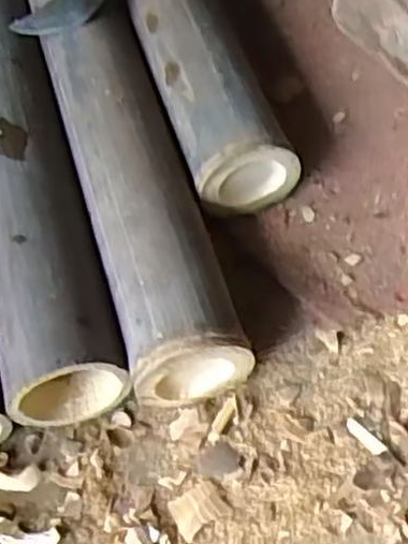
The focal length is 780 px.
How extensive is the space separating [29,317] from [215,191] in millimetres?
143

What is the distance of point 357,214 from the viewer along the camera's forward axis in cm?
54.4

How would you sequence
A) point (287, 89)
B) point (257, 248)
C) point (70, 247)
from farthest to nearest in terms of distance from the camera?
1. point (287, 89)
2. point (257, 248)
3. point (70, 247)

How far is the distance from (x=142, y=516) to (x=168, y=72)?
298 millimetres

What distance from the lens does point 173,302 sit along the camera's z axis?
1.478 ft

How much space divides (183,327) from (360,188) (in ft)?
0.62

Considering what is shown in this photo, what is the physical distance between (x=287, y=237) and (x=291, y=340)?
7.8 cm

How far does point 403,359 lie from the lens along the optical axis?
490mm

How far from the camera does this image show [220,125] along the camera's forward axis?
20.10 inches

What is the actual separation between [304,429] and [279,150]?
178 millimetres

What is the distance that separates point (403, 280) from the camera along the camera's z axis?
0.51 metres

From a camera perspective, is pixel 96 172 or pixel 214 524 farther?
pixel 96 172

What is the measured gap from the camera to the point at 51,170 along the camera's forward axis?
52.2 cm

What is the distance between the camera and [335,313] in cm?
50.3

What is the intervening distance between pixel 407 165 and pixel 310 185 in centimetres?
7.3

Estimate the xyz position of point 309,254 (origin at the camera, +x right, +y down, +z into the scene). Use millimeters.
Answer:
(73, -12, 535)

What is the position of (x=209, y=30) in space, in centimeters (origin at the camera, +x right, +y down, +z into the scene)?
(0.4, -17.6, 56.1)

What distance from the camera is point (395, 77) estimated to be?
1.912ft

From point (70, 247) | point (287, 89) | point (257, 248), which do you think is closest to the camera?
point (70, 247)

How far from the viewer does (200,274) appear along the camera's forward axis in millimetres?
465

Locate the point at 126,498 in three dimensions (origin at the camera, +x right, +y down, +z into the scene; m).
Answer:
(-0.045, 0.133, 0.471)

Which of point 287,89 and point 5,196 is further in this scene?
point 287,89

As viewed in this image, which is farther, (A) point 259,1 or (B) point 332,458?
(A) point 259,1
